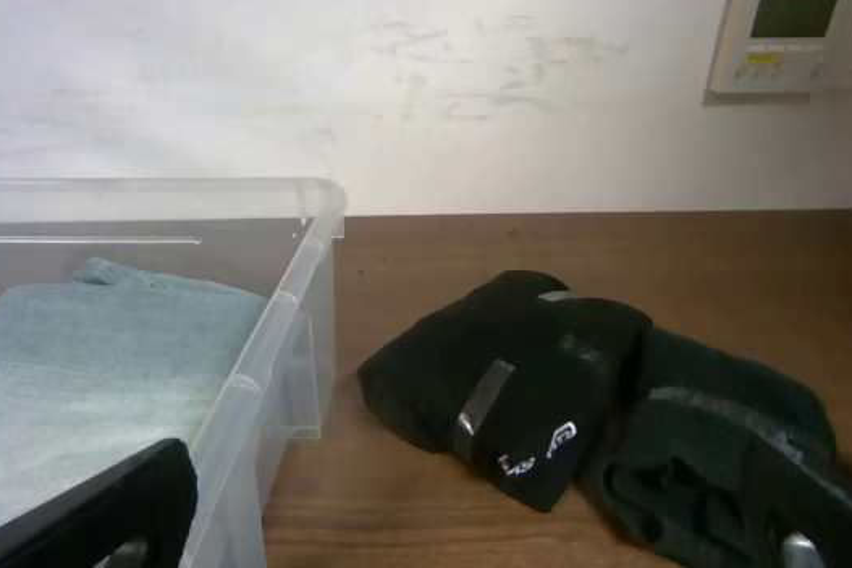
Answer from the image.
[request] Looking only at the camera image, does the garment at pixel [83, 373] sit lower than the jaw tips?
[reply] nope
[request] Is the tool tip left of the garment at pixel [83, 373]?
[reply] nope
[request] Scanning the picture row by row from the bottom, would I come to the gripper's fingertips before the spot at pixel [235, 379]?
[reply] yep
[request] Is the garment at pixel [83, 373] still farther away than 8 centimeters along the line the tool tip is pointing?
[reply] yep
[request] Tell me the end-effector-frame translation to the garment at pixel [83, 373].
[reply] left by 19.7 centimeters; down by 9.5 centimeters; forward by 16.2 centimeters
